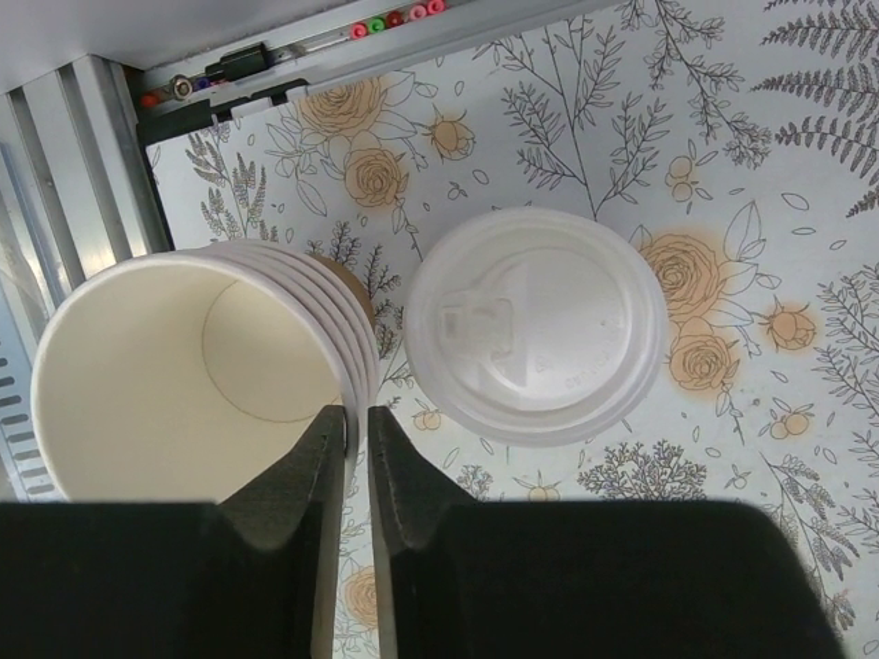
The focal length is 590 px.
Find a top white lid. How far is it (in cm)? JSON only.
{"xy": [536, 312], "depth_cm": 22.8}
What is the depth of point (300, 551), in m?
0.07
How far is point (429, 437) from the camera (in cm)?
29.6
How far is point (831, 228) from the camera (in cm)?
24.8
